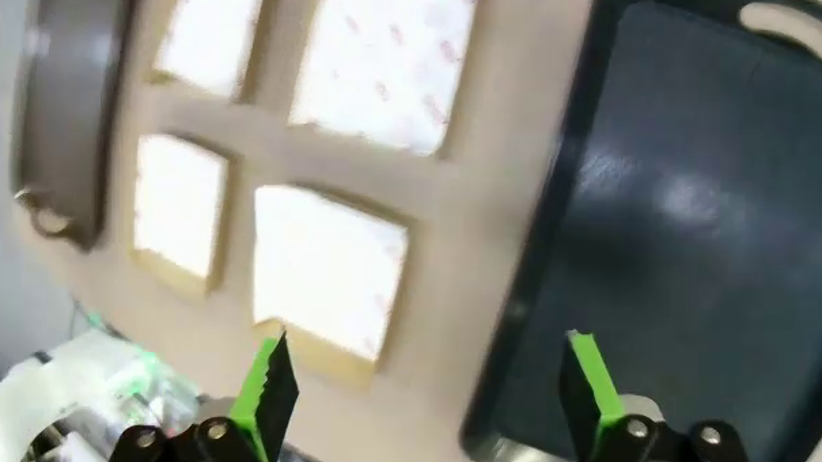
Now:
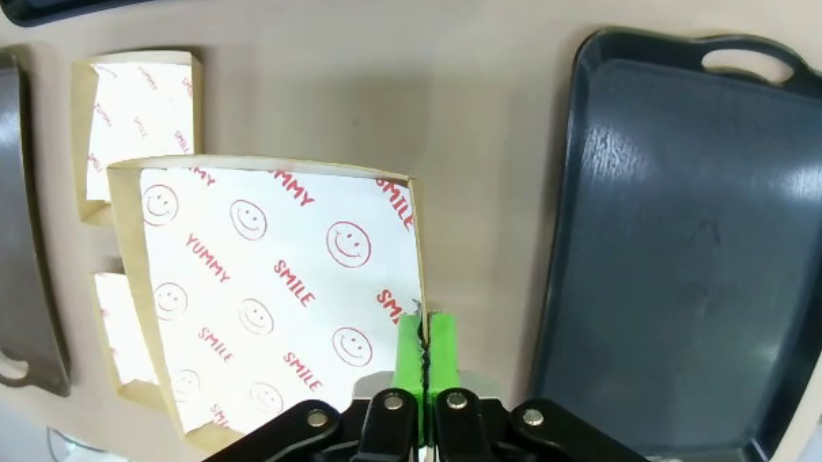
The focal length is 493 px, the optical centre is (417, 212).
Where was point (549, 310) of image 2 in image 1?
[538, 251]
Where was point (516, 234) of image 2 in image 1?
[521, 162]
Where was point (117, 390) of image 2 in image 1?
[129, 253]
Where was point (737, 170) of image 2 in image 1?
[773, 146]
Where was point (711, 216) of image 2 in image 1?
[737, 192]
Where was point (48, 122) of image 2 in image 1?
[143, 1]
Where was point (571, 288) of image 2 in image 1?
[567, 234]
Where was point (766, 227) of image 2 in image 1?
[803, 224]
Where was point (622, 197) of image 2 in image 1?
[638, 145]
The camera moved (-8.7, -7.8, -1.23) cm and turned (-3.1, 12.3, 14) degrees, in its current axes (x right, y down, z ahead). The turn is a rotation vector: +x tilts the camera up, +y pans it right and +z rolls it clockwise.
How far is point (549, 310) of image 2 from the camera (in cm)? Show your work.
Same point in image 1: (538, 251)
Lens distortion: small
Without the rotation = (538, 251) rotated by (3.1, -12.3, -14) degrees = (433, 207)
Shift in x = 433 - 549 = -116 px
Pixels from centre = 433 - 417 = 16 px
Depth = (focal length · move right - pixels from centre · move ahead) / shift = (493 · (-8.7) - 16 · (-1.23)) / (-116) = (-4289.1 - (-19.68)) / (-116) = -4269.42 / (-116) = 36.8 cm
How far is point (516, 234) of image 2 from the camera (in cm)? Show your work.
Same point in image 1: (521, 162)
Lens distortion: small
Without the rotation = (521, 162) rotated by (3.1, -12.3, -14) degrees = (397, 126)
Shift in x = 397 - 516 = -119 px
Pixels from centre = 397 - 417 = -20 px
Depth = (focal length · move right - pixels from centre · move ahead) / shift = (493 · (-8.7) - (-20) · (-1.23)) / (-119) = (-4289.1 - 24.6) / (-119) = -4313.7 / (-119) = 36.2 cm
